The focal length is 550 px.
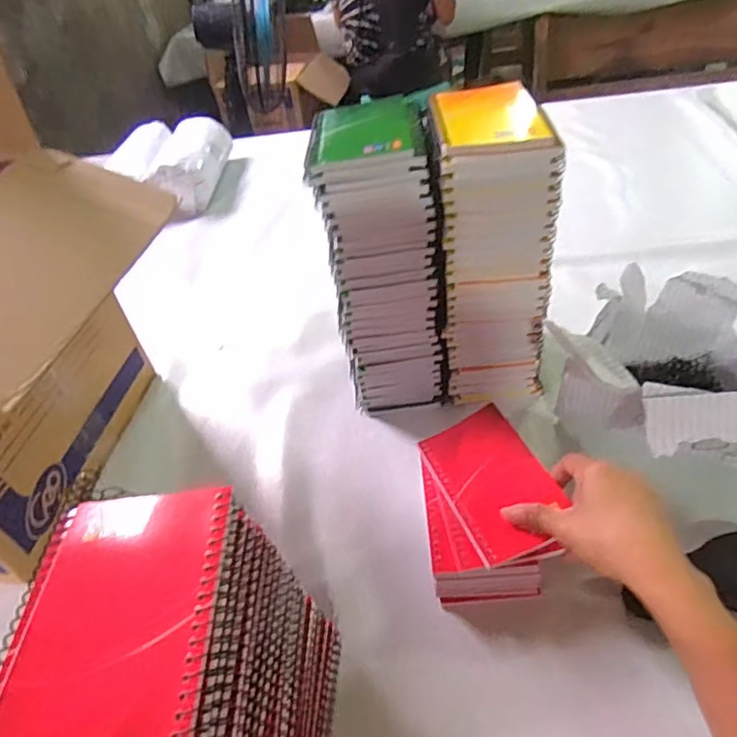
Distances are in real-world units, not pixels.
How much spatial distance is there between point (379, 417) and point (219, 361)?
0.228m

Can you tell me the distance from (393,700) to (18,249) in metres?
0.437

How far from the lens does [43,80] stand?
1.599 metres

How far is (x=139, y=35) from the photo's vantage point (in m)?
2.024

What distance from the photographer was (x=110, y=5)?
1872 mm

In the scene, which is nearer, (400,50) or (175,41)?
(400,50)

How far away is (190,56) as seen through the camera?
2245 mm

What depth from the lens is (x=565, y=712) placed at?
382 millimetres

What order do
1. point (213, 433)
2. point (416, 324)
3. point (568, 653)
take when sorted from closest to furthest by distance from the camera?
point (568, 653)
point (416, 324)
point (213, 433)

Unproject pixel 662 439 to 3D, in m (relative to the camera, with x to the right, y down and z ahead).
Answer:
(0.228, 0.055, 0.424)

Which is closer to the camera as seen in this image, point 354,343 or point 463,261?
point 463,261

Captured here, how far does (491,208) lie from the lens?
440 mm

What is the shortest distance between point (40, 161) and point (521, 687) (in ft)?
1.922

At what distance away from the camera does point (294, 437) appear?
59.9 centimetres

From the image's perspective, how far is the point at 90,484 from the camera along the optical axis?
56.3 centimetres

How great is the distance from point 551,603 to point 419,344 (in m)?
0.255

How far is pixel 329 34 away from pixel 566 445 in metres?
2.001

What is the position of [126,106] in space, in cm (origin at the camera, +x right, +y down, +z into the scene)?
(-86.9, -93.8, 195.9)

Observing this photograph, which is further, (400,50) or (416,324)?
(400,50)

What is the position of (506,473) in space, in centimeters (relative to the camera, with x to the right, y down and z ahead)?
(11.3, 8.6, 44.8)

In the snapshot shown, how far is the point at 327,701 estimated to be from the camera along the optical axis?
39.2 cm

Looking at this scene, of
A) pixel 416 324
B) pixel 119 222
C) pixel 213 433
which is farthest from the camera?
pixel 213 433

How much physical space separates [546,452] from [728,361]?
0.638ft
